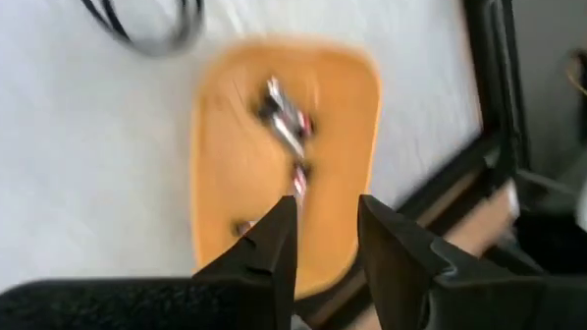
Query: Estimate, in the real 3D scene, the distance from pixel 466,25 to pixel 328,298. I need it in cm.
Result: 28.5 cm.
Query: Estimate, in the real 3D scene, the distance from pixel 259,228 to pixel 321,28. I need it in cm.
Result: 18.4 cm.
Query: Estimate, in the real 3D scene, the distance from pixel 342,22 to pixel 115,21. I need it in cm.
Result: 14.5 cm.
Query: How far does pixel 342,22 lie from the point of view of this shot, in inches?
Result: 9.0 in.
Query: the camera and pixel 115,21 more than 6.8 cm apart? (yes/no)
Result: Yes.
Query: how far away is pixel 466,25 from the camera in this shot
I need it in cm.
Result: 28.8 cm.
